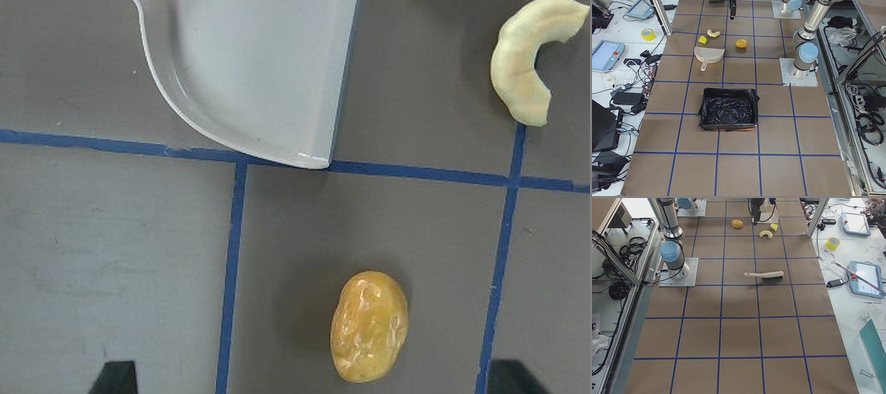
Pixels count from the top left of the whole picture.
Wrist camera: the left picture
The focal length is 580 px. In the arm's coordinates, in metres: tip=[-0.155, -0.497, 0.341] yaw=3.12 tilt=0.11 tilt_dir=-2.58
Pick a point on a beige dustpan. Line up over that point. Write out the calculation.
Beige dustpan: pixel (260, 40)
Where the gripper would land: (256, 221)
Offset right in the picture ≈ 0.006 m
Offset up in the picture ≈ 0.149 m
Picture right, in the arm's axes = (cos(yaw), sin(yaw)) = (cos(3.12), sin(3.12)) = (-1.000, 0.022)
Picture up, in the arm's axes = (-sin(yaw), cos(yaw)) = (-0.022, -1.000)
Move = offset right × picture right + offset up × picture up = 0.006 × (-1.000, 0.022) + 0.149 × (-0.022, -1.000) = (-0.009, -0.149) m
Target = tip + move = (-0.155, -0.497) + (-0.009, -0.149) = (-0.164, -0.646) m
Length of the move = √((-0.009)² + (-0.149)²) = 0.149 m
Lined up before moving (within 0.02 m)? 0.149 ≥ 0.02, so no
